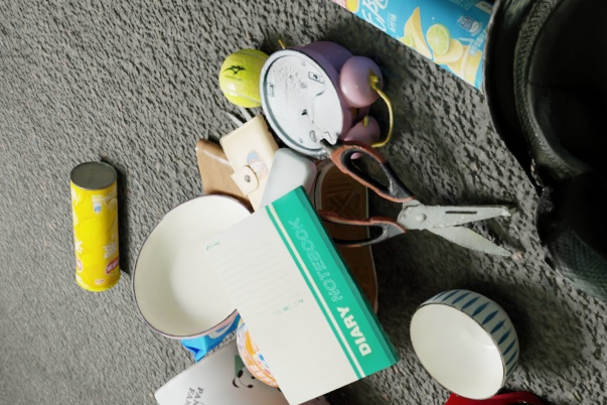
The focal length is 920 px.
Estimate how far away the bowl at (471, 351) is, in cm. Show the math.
Opposite edges: (411, 343), (519, 343)
Physical size ≈ 11.2 cm
Apparent size = 519 - 411 = 108 px
Depth = focal length * physical size / apparent size = 920 * 11.2 / 108 = 95.4 cm
